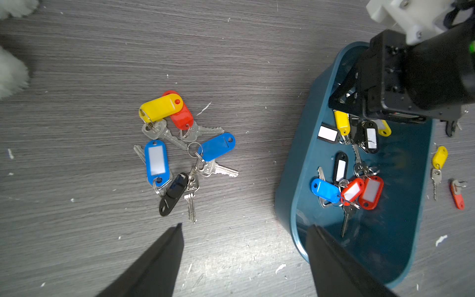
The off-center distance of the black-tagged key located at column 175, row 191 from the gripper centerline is seven centimetres to the left.
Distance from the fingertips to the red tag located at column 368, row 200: twenty-three centimetres.
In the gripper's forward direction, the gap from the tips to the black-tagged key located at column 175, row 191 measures eight centimetres.
